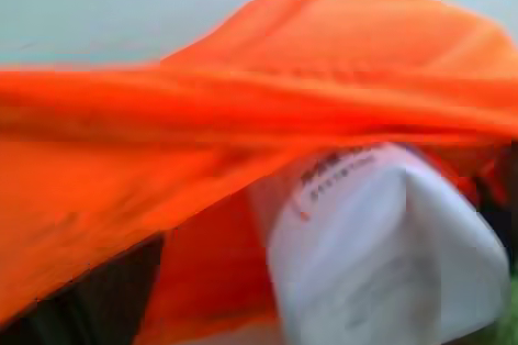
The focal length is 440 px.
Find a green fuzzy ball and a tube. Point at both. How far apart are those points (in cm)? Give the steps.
Green fuzzy ball: pixel (504, 344), depth ≈ 8.4 cm
Tube: pixel (383, 249), depth ≈ 7.3 cm
Gap across the image ≈ 3.5 cm
Depth gap = 8.4 - 7.3 = 1.1 cm
Total distance = sqrt(gap across the image^2 + depth gap^2) = sqrt(3.5^2 + 1.1^2) = 3.7 cm
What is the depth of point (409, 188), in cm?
7.2
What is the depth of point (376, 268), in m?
0.073
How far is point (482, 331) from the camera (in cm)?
8.8
